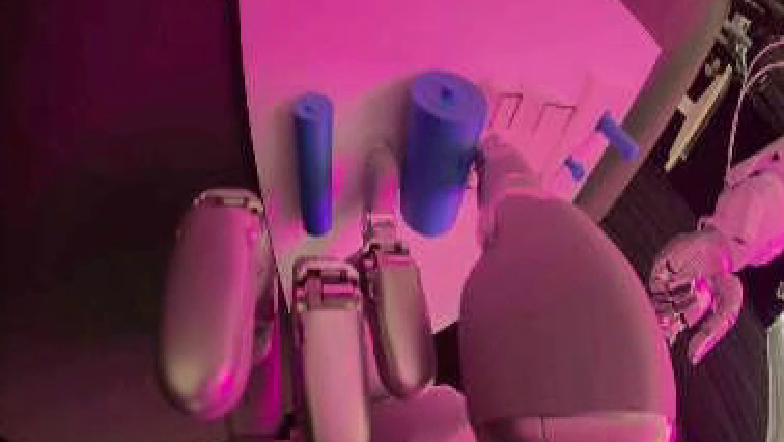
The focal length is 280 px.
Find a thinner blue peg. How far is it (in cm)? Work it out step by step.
Location: (316, 158)
Endpoints: (312, 92), (312, 235)
Apparent size = 235 - 92 = 143 px
Real size ≈ 5.0 cm
Depth = focal length × real size / apparent size = 280 × 5.0 / 143 = 9.8 cm
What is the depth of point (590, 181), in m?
0.383
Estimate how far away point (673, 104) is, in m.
0.444
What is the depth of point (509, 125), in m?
0.153
